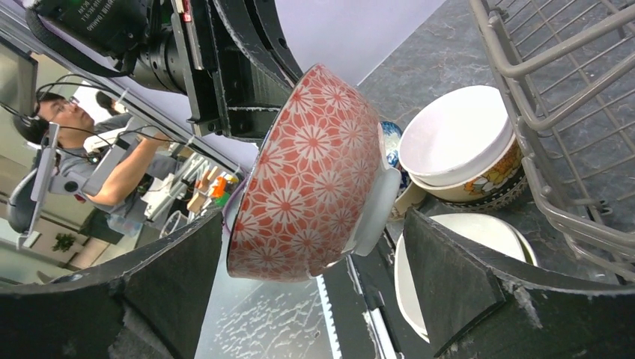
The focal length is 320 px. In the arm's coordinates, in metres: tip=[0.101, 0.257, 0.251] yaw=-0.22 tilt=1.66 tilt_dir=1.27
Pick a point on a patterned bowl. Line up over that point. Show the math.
Patterned bowl: at (318, 164)
Where the gripper would land: (507, 351)
Gap right in the image: about 0.027 m, after correcting for the viewing angle (in raw pixels, the point is left of the landing spot)
Gap up in the image: about -0.006 m, after correcting for the viewing angle (in raw pixels, the point is above the landing spot)
Image right, in the arm's axes = (cos(yaw), sin(yaw)) = (cos(-0.22), sin(-0.22)) = (0.976, -0.218)
Image up, in the arm's axes = (-sin(yaw), cos(yaw)) = (0.218, 0.976)
Move = gap right * image right + gap up * image up = 0.027 * (0.976, -0.218) + (-0.006) * (0.218, 0.976) = (0.025, -0.012) m
Goal = tip + move = (0.101, 0.257) + (0.025, -0.012) = (0.126, 0.245) m
Distance to move = sqrt(0.025^2 + (-0.012)^2) = 0.028 m
Already lined up (within 0.02 m)? 0.028 >= 0.02, so no
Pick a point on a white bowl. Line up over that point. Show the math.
White bowl: at (457, 134)
Where the gripper would land: (507, 351)
Gap right in the image: about 0.055 m, after correcting for the viewing angle (in raw pixels, the point is left of the landing spot)
Gap up in the image: about 0.151 m
Image right, in the arm's axes = (cos(yaw), sin(yaw)) = (cos(-0.22), sin(-0.22)) = (0.976, -0.218)
Image up, in the arm's axes = (-sin(yaw), cos(yaw)) = (0.218, 0.976)
Move = gap right * image right + gap up * image up = 0.055 * (0.976, -0.218) + 0.151 * (0.218, 0.976) = (0.087, 0.135) m
Goal = tip + move = (0.101, 0.257) + (0.087, 0.135) = (0.188, 0.392) m
Distance to move = sqrt(0.087^2 + 0.135^2) = 0.161 m
Already lined up (within 0.02 m)? 0.161 >= 0.02, so no
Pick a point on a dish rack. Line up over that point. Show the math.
Dish rack: at (567, 84)
Where the gripper would land: (507, 351)
Gap right in the image: about 0.173 m
Gap up in the image: about 0.246 m
Image right, in the arm's axes = (cos(yaw), sin(yaw)) = (cos(-0.22), sin(-0.22)) = (0.976, -0.218)
Image up, in the arm's axes = (-sin(yaw), cos(yaw)) = (0.218, 0.976)
Move = gap right * image right + gap up * image up = 0.173 * (0.976, -0.218) + 0.246 * (0.218, 0.976) = (0.222, 0.202) m
Goal = tip + move = (0.101, 0.257) + (0.222, 0.202) = (0.323, 0.459) m
Distance to move = sqrt(0.222^2 + 0.202^2) = 0.300 m
Already lined up (within 0.02 m)? 0.300 >= 0.02, so no
